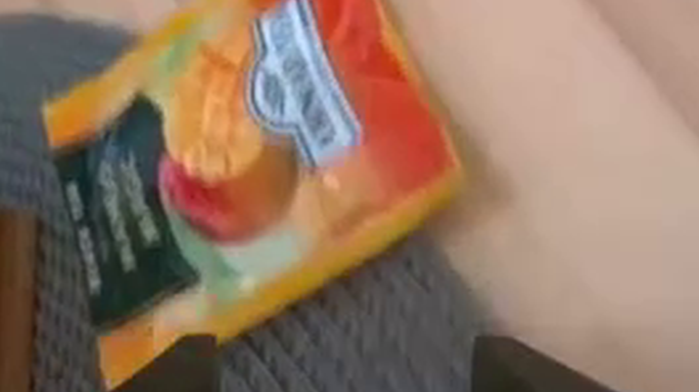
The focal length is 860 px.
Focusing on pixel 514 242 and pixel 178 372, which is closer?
pixel 178 372

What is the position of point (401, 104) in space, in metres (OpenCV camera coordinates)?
(0.008, -0.014, 0.137)

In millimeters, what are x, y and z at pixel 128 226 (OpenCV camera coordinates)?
(-43, 6, 163)

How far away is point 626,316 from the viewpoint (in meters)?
0.125

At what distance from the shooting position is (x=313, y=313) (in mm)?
148

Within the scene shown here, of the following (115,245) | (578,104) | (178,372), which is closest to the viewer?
(178,372)

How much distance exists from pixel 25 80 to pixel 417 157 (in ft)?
0.339

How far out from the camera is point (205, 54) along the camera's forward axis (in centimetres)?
16.0

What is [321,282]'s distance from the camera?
0.141 meters

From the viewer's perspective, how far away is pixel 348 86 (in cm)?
14.1

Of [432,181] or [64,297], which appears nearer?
[432,181]

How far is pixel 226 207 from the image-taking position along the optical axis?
0.150 metres

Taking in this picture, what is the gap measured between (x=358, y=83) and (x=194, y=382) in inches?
2.66

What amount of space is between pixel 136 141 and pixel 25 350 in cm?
5.5

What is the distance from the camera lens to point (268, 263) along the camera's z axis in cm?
14.5

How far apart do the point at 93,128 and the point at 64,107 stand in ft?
0.037

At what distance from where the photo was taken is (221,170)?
15.2cm

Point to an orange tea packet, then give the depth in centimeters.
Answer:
[244,141], 15.0 centimeters
